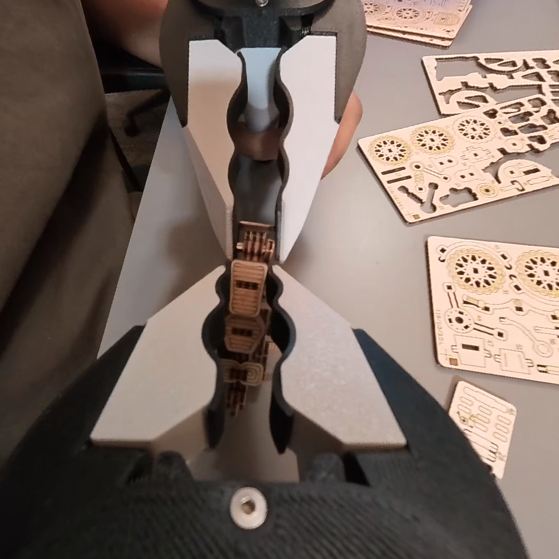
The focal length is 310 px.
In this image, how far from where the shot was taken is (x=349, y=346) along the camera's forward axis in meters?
0.089

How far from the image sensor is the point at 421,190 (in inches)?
9.70

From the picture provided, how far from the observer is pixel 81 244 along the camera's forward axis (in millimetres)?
205

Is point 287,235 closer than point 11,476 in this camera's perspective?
No

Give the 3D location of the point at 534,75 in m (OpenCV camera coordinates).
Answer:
(0.230, -0.186, 0.320)

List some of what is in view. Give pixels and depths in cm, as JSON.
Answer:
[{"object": "model", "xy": [244, 308], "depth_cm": 13.1}]

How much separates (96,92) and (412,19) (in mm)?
342

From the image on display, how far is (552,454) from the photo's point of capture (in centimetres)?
16.3

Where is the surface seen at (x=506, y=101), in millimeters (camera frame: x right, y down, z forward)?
(195, -155, 302)

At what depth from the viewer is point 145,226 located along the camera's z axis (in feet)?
0.748

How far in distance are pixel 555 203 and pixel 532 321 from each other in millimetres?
102

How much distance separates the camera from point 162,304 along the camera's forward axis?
0.197 metres

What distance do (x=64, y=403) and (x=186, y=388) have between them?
2.8cm

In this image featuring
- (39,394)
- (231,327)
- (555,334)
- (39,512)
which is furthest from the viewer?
(555,334)

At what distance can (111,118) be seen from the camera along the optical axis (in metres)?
1.375

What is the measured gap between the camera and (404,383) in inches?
3.09

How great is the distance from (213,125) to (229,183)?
2.7 cm

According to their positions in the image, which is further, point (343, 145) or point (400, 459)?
point (343, 145)
